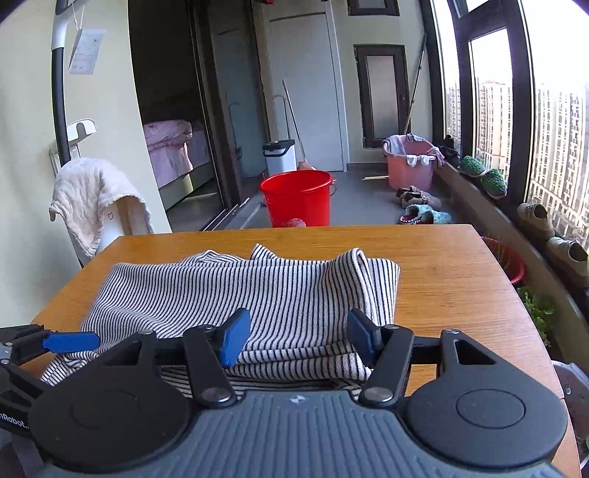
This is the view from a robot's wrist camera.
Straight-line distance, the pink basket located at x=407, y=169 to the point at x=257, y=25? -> 178.9 centimeters
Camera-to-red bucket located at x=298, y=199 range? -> 113.6 centimeters
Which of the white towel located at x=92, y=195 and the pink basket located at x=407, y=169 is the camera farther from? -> The pink basket
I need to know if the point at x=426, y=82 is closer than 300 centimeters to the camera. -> Yep
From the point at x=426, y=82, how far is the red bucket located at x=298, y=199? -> 176.9 centimeters
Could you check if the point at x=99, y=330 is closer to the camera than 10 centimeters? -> Nope
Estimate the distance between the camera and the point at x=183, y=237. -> 39.2 centimeters
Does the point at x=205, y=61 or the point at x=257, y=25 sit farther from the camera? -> The point at x=257, y=25
